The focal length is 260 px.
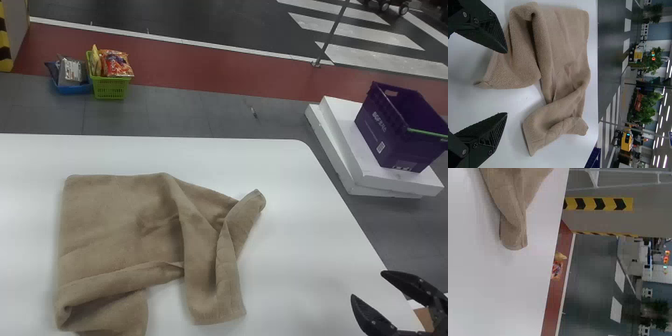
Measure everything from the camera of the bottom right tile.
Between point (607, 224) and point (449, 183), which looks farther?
point (607, 224)

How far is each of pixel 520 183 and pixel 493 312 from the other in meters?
0.234

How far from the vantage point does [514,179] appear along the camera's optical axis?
42.4 cm

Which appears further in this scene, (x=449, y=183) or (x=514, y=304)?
(x=514, y=304)

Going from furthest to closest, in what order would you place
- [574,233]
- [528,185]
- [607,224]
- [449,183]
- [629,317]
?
[629,317] → [574,233] → [607,224] → [528,185] → [449,183]

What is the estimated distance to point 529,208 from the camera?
558mm

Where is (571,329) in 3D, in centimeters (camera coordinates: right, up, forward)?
(14.1, -105.9, 364.6)

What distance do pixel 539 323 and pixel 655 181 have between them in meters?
2.073

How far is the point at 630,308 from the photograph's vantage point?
1043.2 cm

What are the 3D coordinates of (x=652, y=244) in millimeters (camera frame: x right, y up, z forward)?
(3728, 311, 10820)

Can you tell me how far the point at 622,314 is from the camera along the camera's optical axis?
841.5 cm

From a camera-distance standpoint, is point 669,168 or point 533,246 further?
point 669,168

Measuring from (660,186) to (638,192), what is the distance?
0.628 feet

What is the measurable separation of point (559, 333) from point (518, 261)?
2863 millimetres

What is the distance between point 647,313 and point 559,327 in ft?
37.980

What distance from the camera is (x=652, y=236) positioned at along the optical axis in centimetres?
295.3

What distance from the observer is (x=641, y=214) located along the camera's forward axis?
2459mm

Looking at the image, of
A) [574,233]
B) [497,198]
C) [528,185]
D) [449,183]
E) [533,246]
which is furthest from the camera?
[574,233]

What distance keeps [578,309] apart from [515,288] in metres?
3.498

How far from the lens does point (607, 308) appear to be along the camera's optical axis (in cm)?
602.8

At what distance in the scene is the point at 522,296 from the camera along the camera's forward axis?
22.02 inches

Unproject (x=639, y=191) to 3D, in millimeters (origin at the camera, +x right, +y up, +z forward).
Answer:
(712, 550, 2361)

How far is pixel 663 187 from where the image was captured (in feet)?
7.524
